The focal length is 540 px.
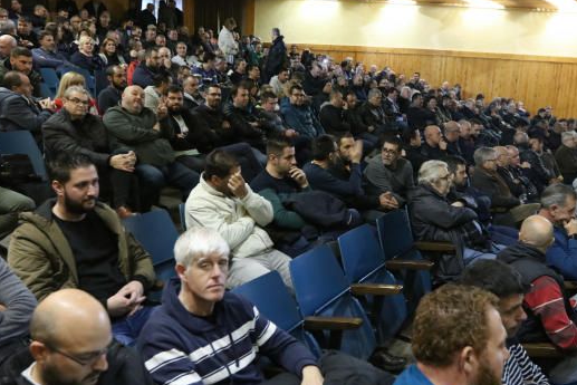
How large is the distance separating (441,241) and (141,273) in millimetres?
1985

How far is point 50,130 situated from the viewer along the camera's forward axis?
388 centimetres

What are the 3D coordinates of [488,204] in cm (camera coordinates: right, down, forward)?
(184, 11, 474)

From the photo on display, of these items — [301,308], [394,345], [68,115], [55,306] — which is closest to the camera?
[55,306]

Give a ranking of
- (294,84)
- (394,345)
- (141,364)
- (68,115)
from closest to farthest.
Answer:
1. (141,364)
2. (394,345)
3. (68,115)
4. (294,84)

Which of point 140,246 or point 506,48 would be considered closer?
point 140,246

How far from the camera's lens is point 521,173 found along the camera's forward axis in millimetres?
6651

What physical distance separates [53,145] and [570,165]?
6068mm

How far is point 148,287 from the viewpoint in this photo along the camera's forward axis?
8.68 feet

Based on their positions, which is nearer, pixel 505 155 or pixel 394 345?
pixel 394 345

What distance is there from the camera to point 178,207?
4.65 metres

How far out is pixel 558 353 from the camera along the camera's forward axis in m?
2.11

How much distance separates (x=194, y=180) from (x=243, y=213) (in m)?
1.37

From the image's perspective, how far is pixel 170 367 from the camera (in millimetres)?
1779

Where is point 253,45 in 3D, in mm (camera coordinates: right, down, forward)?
(-767, -3497, 12992)

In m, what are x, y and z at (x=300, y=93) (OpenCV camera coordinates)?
(0.19, -1.34, 7.28)

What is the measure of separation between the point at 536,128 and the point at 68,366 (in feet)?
31.6

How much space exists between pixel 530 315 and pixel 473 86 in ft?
49.9

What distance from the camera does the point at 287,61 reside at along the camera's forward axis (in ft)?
35.7

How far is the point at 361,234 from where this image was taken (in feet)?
10.2

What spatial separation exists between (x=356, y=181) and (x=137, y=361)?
2.70m

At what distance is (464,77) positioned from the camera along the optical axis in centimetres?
1622

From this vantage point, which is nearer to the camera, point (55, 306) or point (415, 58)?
point (55, 306)
